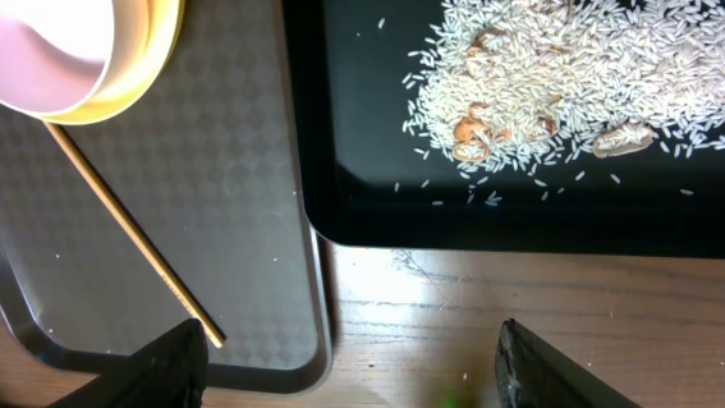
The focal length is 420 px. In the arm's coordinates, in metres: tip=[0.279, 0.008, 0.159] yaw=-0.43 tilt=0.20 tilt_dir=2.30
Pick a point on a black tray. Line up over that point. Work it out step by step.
Black tray: pixel (633, 218)
Going straight down, the gripper lands at: (400, 168)
Offset right in the image ~ 0.131 m
Offset up in the image ~ -0.019 m
Image right, in the arm's axes = (cos(yaw), sin(yaw)) = (cos(-0.43), sin(-0.43)) = (0.909, -0.417)
Image up, in the arm's axes = (-sin(yaw), cos(yaw)) = (0.417, 0.909)
Move = offset right * image right + offset up * image up = 0.131 * (0.909, -0.417) + (-0.019) * (0.417, 0.909) = (0.111, -0.072) m
Target = tip + move = (0.279, 0.008) + (0.111, -0.072) = (0.390, -0.064) m
Distance to move = sqrt(0.111**2 + (-0.072)**2) = 0.132 m
Lined up before moving (within 0.02 m)? 0.132 >= 0.02, so no
